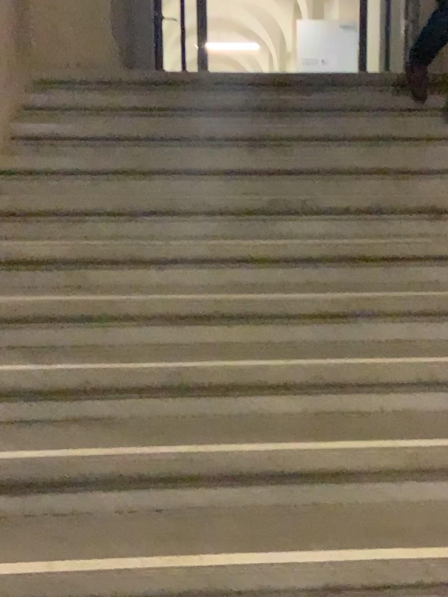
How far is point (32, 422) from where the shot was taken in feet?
8.13

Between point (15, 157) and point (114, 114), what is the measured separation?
67 centimetres

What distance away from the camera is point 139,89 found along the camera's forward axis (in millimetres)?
4652

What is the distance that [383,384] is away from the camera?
2.62 m

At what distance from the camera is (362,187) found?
11.8 ft

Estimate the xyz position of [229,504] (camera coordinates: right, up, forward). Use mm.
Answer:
(15, -507, 2251)

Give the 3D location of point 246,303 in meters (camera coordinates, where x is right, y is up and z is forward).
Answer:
(0.07, -0.01, 2.97)

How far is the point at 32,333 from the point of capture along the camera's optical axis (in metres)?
2.82

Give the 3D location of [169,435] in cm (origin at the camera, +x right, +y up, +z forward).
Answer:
(-15, -37, 246)

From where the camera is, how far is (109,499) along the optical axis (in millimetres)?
2263

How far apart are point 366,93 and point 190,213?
157 cm

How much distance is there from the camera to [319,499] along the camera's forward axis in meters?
2.26

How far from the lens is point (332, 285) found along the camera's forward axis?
3.04 m

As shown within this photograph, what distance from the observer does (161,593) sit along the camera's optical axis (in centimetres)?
201
